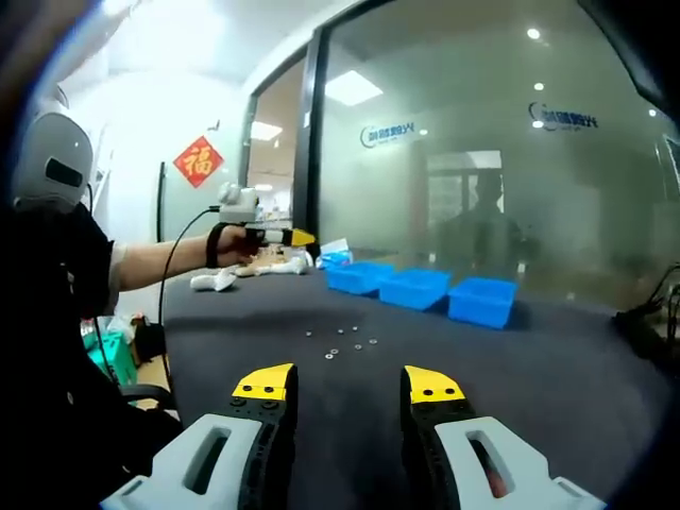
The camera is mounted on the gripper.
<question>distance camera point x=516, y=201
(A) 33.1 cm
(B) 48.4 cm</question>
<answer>(B)</answer>
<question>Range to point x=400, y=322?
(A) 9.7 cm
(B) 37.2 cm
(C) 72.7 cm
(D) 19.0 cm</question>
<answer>(B)</answer>
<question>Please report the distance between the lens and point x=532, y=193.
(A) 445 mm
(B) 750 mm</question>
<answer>(A)</answer>
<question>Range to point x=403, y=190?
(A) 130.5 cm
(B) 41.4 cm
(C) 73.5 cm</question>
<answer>(C)</answer>
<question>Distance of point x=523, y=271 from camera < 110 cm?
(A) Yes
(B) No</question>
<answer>(A)</answer>
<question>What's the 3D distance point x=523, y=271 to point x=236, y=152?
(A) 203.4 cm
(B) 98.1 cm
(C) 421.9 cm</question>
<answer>(A)</answer>
